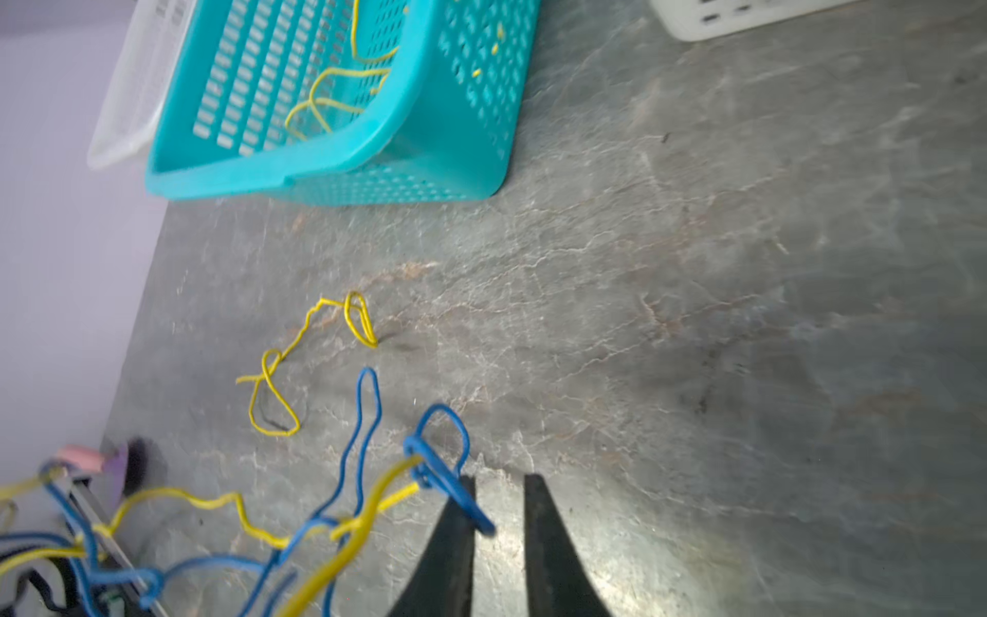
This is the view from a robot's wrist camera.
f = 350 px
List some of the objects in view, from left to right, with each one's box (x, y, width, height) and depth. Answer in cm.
- white plastic basket: [87, 0, 109, 169], 40.0 cm
- turquoise plastic basket: [147, 0, 392, 205], 13.7 cm

